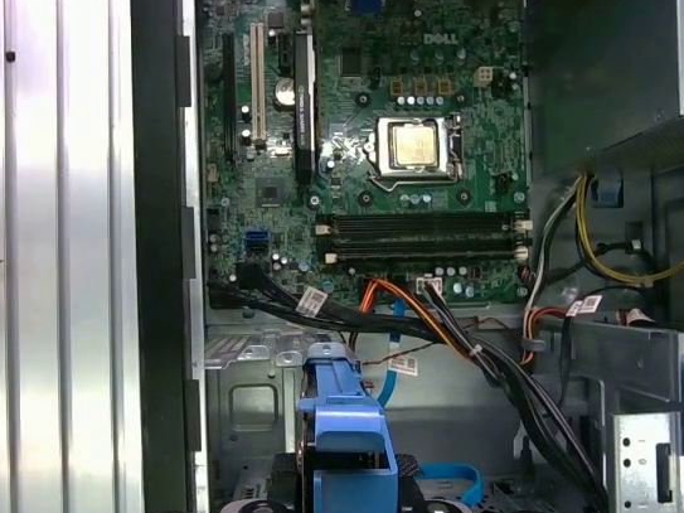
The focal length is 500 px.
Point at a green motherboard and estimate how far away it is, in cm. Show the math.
Pixel: (364, 146)
Opposite edges: (362, 11), (367, 275)
Size in pixels = √((367 − 362)² + (275 − 11)²) = 264 px
Actual size ≈ 20.4 cm
Depth = focal length × actual size / size in pixels = 500 × 20.4 / 264 = 38.6 cm
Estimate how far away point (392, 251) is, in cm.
37.3
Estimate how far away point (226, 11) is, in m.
0.378
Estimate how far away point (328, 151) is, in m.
0.381
